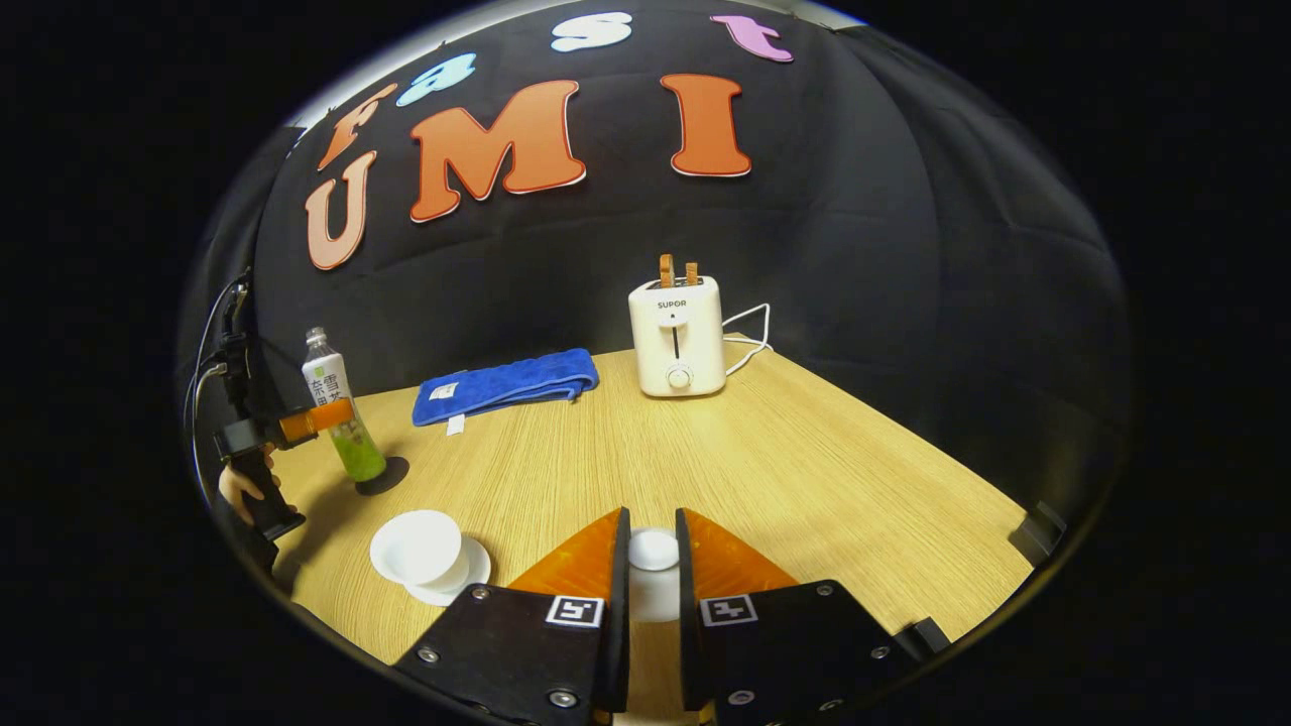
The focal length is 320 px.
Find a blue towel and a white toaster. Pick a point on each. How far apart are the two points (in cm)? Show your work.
Blue towel: pixel (553, 376), depth ~ 53.2 cm
White toaster: pixel (674, 311), depth ~ 40.6 cm
Difference in the image plane ~ 21.7 cm
Depth difference = 53.2 - 40.6 = 12.6 cm
Total distance = sqrt(difference in the image plane**2 + depth difference**2) = sqrt(21.7**2 + 12.6**2) = 25.1 cm
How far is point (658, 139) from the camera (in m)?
0.46
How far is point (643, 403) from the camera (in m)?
0.46
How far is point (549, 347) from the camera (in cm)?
64.5
